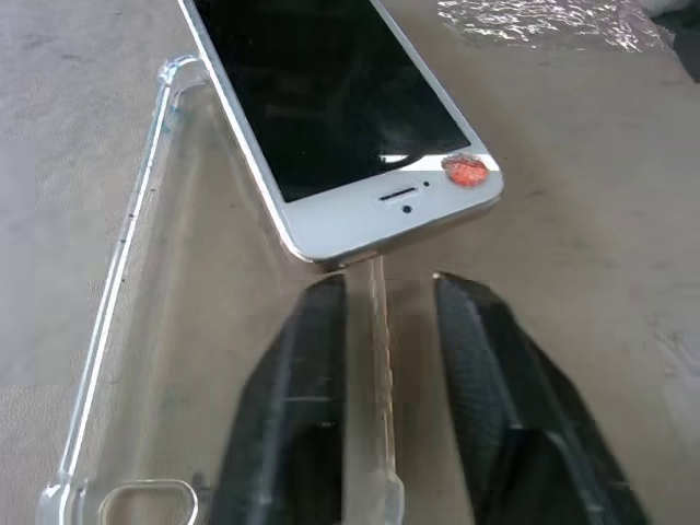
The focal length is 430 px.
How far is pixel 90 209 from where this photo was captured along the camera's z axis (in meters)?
0.106

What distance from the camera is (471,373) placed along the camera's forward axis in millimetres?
72

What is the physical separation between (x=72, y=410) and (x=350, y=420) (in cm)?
5.6

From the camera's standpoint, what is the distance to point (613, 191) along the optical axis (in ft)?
0.411

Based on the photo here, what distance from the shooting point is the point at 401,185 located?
0.325 feet

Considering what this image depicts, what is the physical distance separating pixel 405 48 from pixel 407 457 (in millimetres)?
105

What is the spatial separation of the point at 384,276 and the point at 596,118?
0.094 meters

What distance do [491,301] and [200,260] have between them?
2.64 inches

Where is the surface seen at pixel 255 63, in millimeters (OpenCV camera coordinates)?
(-24, -52, 111)

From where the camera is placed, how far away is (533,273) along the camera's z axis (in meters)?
0.110

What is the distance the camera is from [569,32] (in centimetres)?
16.2

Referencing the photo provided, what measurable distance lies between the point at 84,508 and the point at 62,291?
0.149ft

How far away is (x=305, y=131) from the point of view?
103 mm

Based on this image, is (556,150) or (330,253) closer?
(330,253)

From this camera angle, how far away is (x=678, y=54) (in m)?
0.165

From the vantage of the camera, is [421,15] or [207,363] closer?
[207,363]

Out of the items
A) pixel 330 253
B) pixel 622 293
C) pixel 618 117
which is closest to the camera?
pixel 330 253

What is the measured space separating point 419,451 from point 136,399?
2.31 inches

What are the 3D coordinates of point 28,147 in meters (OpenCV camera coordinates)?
(-0.085, -0.031, 0.113)

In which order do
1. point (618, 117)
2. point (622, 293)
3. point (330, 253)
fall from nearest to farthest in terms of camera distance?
point (330, 253)
point (622, 293)
point (618, 117)

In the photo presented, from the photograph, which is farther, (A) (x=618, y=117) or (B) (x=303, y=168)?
(A) (x=618, y=117)

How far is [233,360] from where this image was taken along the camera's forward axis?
0.093 meters

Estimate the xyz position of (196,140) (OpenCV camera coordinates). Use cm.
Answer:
(-4.3, -3.5, 12.1)
